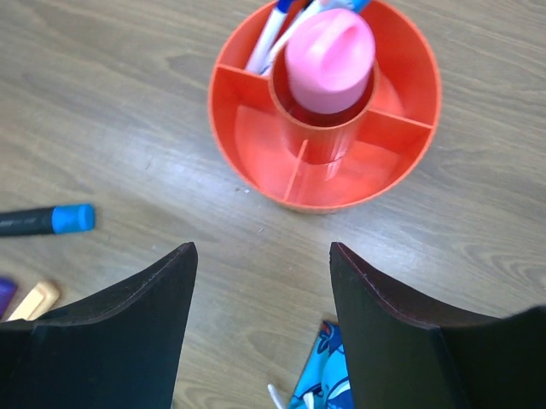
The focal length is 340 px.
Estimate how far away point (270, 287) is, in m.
0.303
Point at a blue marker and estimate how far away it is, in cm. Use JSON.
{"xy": [74, 217], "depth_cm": 30.8}
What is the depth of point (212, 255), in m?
0.310
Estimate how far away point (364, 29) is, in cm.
15.5
